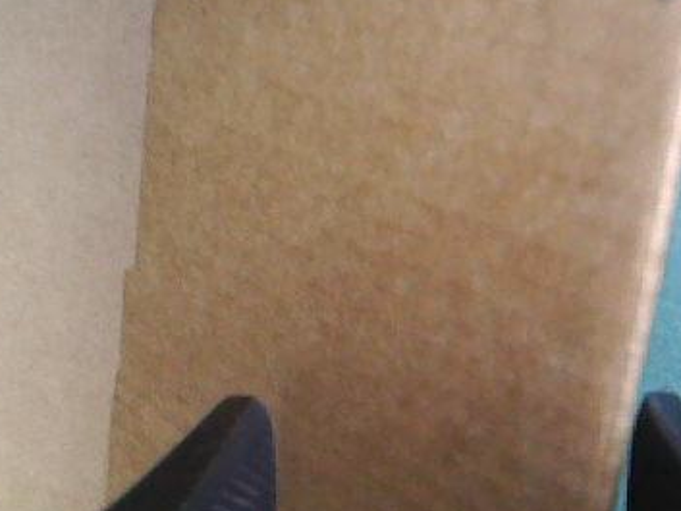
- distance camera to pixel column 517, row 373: 11.1 centimetres
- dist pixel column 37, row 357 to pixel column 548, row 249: 16.2 centimetres
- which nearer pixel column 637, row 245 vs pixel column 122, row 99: pixel column 637, row 245
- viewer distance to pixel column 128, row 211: 22.5 centimetres
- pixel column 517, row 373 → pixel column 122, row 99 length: 13.8 centimetres
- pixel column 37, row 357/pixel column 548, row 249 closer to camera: pixel column 548, row 249
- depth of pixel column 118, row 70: 21.9 centimetres
